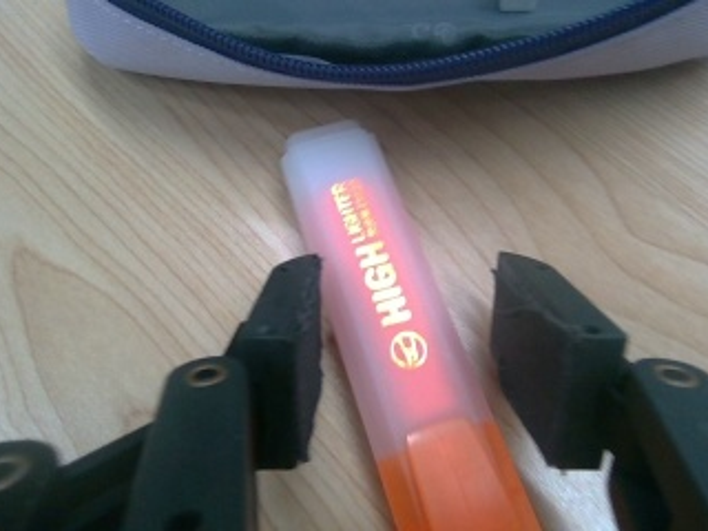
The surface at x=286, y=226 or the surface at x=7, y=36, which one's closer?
surface at x=286, y=226
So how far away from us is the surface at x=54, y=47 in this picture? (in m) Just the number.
0.163
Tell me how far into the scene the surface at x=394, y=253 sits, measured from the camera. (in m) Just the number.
0.093
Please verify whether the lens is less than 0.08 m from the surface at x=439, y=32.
No
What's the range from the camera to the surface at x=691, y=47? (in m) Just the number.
0.125
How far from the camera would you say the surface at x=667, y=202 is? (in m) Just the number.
0.125
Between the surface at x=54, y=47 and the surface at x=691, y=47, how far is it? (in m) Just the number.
0.195
